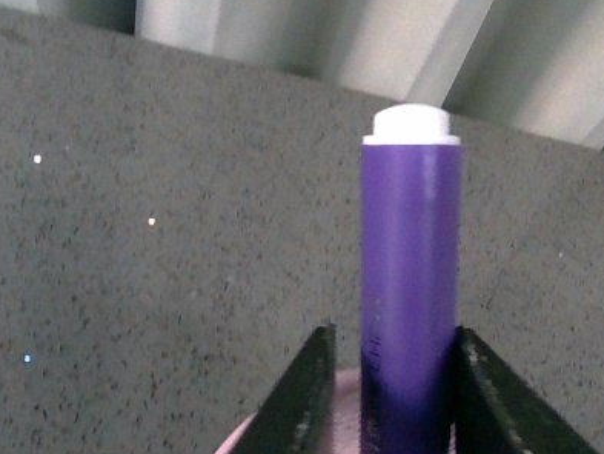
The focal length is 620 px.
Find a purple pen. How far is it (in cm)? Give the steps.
Location: (412, 159)
Edge pixels: (362, 343), (453, 343)
Span in the image = 453 - 362 = 91 px
True span ≈ 1.3 cm
Depth = focal length · true span / span in the image = 620 · 1.3 / 91 = 8.9 cm
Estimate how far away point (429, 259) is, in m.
0.088
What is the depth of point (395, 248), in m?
0.089
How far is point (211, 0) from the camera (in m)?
0.338
